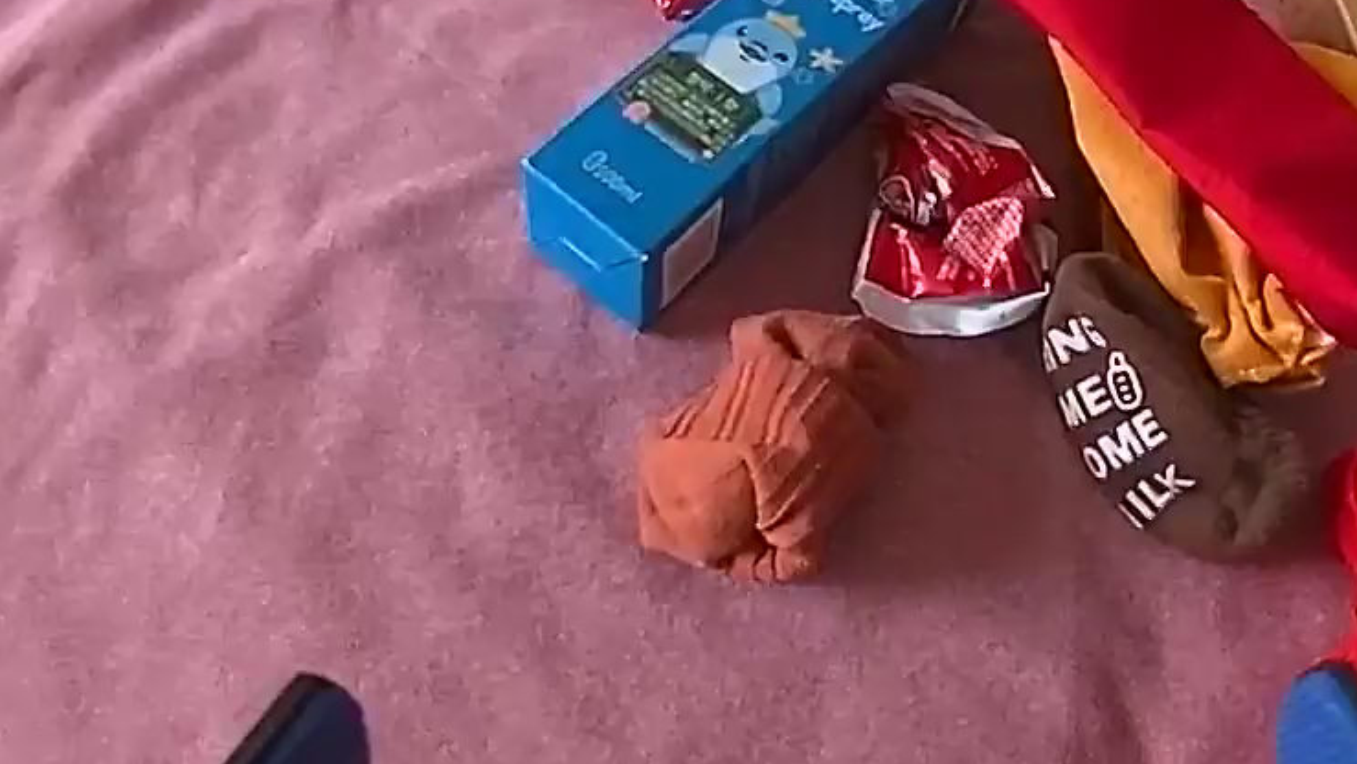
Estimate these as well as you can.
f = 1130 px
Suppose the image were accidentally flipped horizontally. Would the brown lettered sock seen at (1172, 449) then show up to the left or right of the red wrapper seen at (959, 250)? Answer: left
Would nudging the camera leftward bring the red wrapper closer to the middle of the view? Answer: no
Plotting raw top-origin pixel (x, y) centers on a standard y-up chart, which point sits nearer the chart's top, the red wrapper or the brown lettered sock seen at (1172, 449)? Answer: the brown lettered sock
